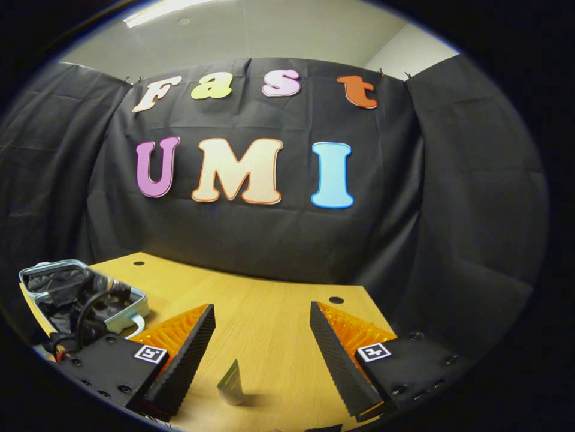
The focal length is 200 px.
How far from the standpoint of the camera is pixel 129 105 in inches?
27.98

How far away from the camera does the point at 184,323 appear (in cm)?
10.2

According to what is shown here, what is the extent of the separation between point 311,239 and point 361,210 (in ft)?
0.82

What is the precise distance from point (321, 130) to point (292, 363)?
92.7 centimetres

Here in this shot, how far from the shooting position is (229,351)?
1.001ft

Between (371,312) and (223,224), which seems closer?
(371,312)

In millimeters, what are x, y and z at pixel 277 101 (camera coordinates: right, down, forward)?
(-27, -620, 769)

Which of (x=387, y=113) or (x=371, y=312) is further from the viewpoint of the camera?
(x=387, y=113)

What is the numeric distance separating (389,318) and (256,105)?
1.42m

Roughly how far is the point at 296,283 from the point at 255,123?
0.81 metres

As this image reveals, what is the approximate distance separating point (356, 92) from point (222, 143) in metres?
0.75

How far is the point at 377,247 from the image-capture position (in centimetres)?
79.4

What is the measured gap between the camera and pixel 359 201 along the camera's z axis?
29.83 inches

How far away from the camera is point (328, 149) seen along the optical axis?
30.16 inches

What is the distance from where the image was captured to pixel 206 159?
0.74 meters

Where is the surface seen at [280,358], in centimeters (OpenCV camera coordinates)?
(-0.2, 34.8, 30.8)

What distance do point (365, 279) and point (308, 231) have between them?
399 mm

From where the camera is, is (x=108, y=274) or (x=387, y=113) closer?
(x=108, y=274)

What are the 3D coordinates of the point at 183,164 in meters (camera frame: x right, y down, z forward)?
(-0.455, -0.269, 0.738)

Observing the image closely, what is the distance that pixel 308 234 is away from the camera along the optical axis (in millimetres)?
764

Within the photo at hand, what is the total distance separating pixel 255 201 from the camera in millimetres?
760
